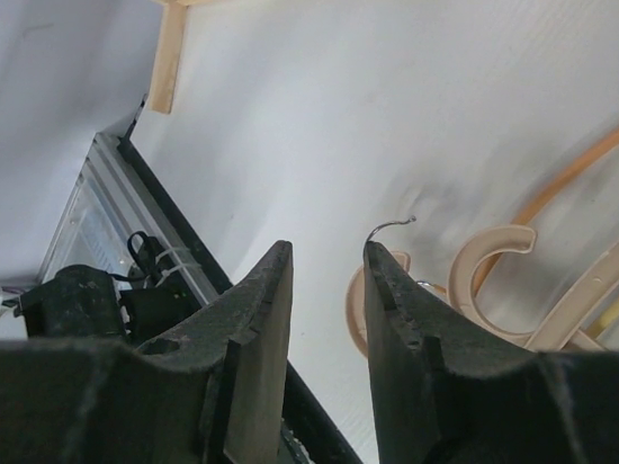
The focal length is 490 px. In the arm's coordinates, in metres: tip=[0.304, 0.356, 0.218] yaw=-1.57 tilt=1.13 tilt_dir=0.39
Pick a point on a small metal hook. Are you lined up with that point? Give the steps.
Small metal hook: pixel (412, 219)
Going straight down, the gripper lands at: (513, 246)
Gap right in the picture ≈ -0.089 m
Gap up in the picture ≈ 0.020 m
Picture right, in the arm's axes = (cos(yaw), sin(yaw)) = (cos(-1.57), sin(-1.57)) = (0.001, -1.000)
Picture up, in the arm's axes = (-sin(yaw), cos(yaw)) = (1.000, 0.001)
Move = gap right · picture right + gap up · picture up = -0.089 · (0.001, -1.000) + 0.020 · (1.000, 0.001) = (0.020, 0.089) m
Goal = tip + move = (0.304, 0.356) + (0.020, 0.089) = (0.324, 0.445) m
Length of the move = √(0.020² + 0.089²) = 0.091 m
Lined up (within 0.02 m)? 0.091 ≥ 0.02, so no
